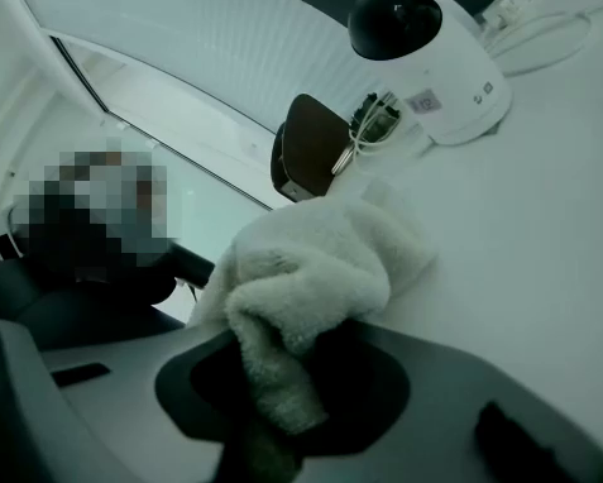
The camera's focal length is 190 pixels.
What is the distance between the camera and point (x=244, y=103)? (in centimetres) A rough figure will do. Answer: 44 cm
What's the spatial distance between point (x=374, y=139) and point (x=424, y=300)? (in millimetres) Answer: 211 mm
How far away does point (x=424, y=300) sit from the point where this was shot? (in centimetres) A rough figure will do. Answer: 9 cm
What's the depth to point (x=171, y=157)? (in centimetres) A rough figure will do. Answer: 126 cm
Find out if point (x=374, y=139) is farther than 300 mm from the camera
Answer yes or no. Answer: no
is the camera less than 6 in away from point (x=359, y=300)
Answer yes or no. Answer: yes
